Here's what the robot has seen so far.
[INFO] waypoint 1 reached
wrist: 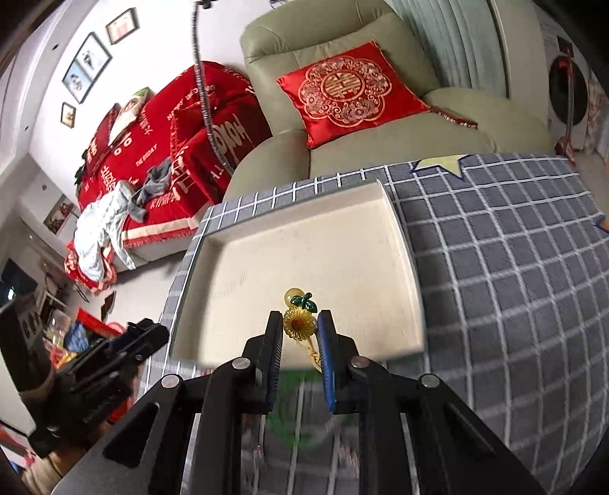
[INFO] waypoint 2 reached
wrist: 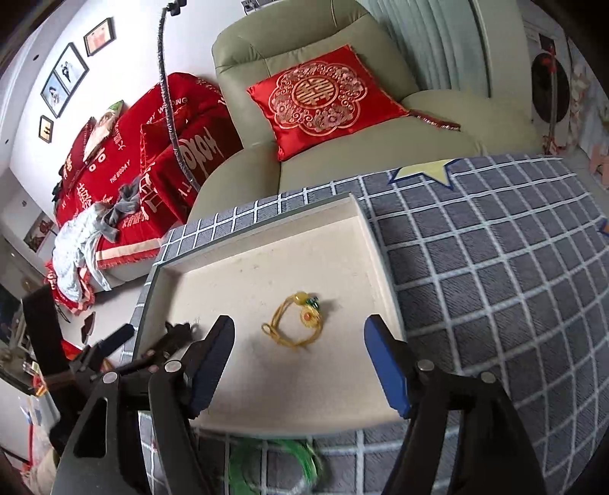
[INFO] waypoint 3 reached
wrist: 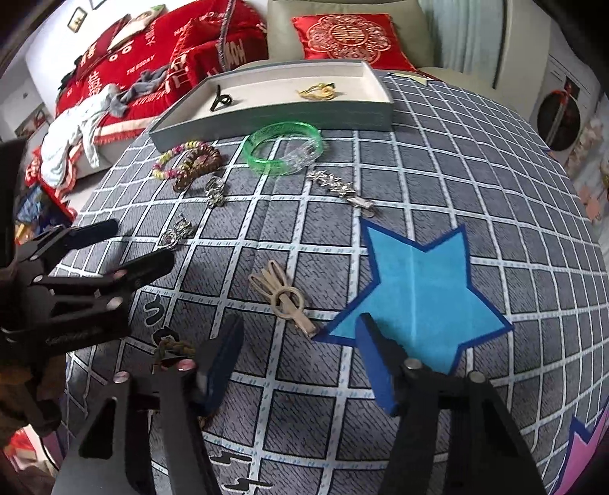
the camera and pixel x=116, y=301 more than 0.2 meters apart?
No.

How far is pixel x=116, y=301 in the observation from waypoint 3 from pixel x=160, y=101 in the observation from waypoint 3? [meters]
Looks like 1.127 meters.

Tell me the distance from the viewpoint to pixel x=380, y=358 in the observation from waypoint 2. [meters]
Approximately 0.090 meters.

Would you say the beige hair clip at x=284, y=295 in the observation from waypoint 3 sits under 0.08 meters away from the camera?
No.

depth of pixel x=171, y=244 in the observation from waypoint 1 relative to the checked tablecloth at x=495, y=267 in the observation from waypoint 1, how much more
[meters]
Just about 1.006 meters.

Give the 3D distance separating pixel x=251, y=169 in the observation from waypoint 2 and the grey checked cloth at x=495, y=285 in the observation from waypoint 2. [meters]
0.612 meters or so.

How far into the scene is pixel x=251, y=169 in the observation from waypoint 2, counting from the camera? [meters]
Pixel x=251, y=169 in the observation from waypoint 2 sits about 0.608 meters away.

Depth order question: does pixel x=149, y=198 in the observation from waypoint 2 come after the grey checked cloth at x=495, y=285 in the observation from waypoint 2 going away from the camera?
Yes.

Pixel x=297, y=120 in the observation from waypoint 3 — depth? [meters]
I'd estimate 0.211 meters.

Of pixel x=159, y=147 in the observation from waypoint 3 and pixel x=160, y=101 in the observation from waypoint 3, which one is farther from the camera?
Pixel x=160, y=101 in the observation from waypoint 3 is more distant.

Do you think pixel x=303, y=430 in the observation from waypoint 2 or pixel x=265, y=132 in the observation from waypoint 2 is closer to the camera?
It looks like pixel x=303, y=430 in the observation from waypoint 2 is nearer.

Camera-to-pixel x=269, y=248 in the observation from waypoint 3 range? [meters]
Roughly 0.156 meters from the viewpoint.

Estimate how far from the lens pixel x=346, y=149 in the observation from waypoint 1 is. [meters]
It's roughly 0.584 meters from the lens.

